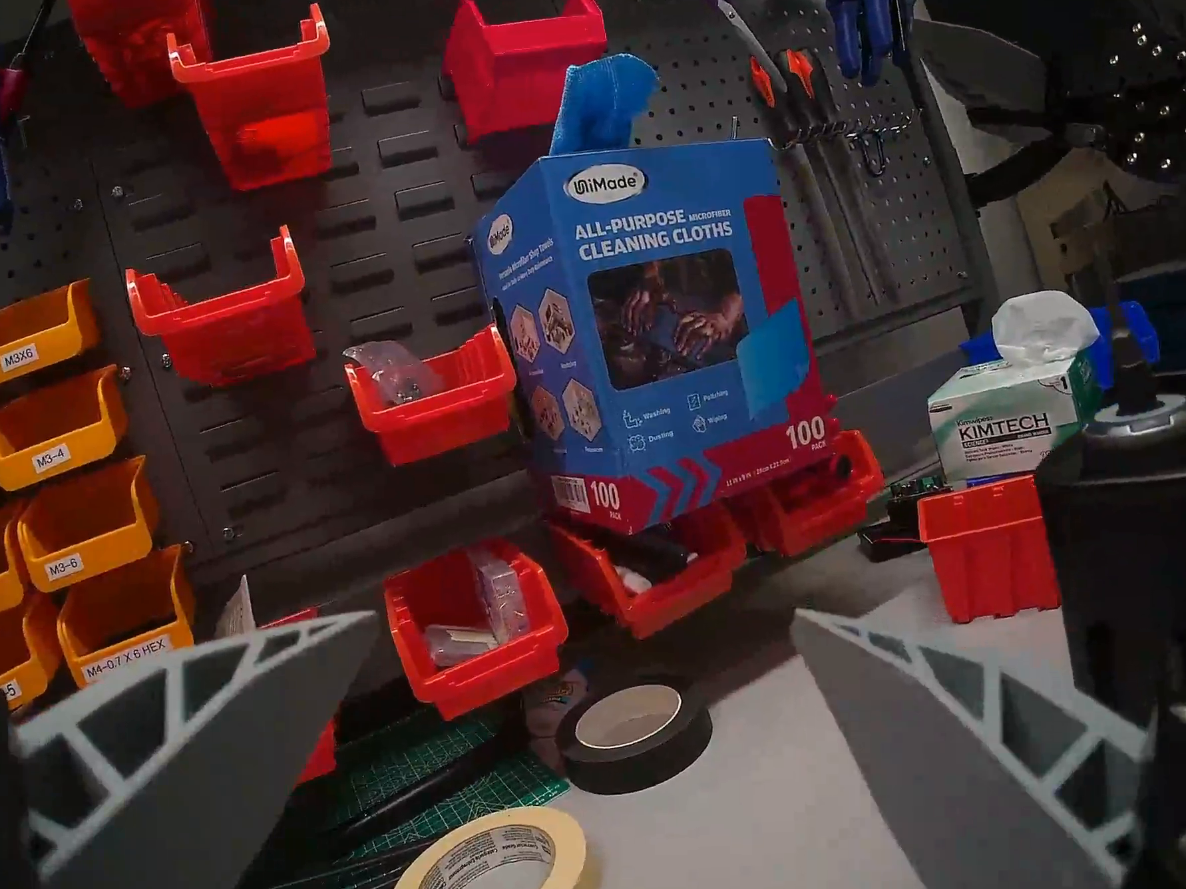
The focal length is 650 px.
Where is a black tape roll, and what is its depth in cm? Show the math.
Position in the image: (633, 744)
Endpoints: (564, 766), (705, 707)
Size in pixels = √((705 - 564)² + (766 - 707)²) = 153 px
Physical size ≈ 10.3 cm
Distance = focal length × physical size / size in pixels = 650 × 10.3 / 153 = 43.8 cm
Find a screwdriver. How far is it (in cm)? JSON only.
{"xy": [787, 135], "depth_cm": 69.4}
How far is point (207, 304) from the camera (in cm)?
37.7
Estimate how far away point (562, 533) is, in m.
0.50
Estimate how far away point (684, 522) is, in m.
0.48
